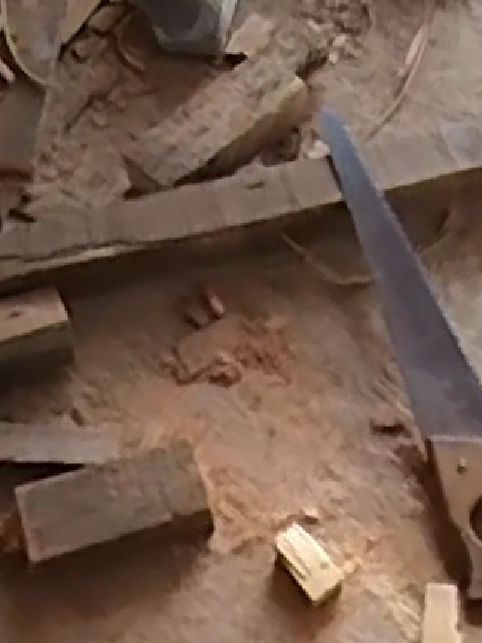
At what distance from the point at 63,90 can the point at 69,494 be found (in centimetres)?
40.6

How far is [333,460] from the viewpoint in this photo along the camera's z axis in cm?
82.2

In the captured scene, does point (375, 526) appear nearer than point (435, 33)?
Yes

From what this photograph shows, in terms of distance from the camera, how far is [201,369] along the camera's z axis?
861 mm

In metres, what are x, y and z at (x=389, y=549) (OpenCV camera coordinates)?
(0.103, 0.158, 0.787)

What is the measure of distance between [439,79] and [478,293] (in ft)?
0.784

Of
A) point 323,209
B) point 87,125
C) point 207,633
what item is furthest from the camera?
point 87,125

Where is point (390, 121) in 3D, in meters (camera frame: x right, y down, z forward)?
(0.136, -0.183, 1.003)

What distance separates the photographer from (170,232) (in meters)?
0.878

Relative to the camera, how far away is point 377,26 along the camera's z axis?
1.079 metres

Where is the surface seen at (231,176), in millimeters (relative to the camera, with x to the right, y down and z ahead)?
(-8, -118, 896)

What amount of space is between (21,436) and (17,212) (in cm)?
22.4

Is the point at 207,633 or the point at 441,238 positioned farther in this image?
the point at 441,238

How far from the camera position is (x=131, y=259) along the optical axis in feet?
2.898

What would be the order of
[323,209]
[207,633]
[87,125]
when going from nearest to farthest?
[207,633] → [323,209] → [87,125]

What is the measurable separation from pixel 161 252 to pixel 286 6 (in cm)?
33.9

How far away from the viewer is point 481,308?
88.8 cm

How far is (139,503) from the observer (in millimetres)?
767

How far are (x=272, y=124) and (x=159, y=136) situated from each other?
9.7 cm

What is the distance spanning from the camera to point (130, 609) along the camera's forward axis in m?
0.772

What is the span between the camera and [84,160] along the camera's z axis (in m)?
0.991

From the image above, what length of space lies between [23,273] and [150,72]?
0.897ft

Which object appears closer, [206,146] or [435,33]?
[206,146]
